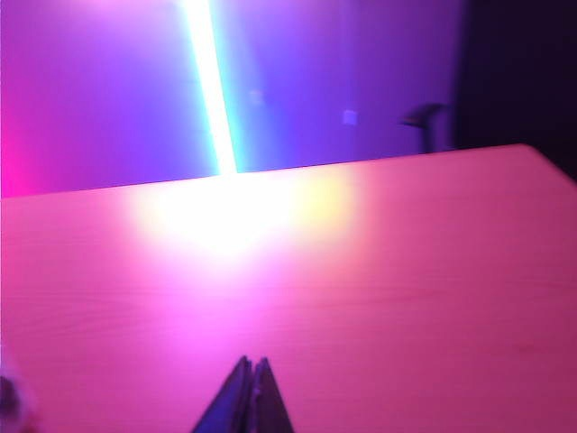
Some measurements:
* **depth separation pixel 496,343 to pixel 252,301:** 9.3 cm
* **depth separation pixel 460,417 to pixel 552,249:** 14.6 cm
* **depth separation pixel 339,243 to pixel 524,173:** 9.0 cm
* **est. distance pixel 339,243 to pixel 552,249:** 21.9 cm
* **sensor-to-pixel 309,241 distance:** 50.1 cm
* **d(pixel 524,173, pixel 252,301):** 42.6 cm
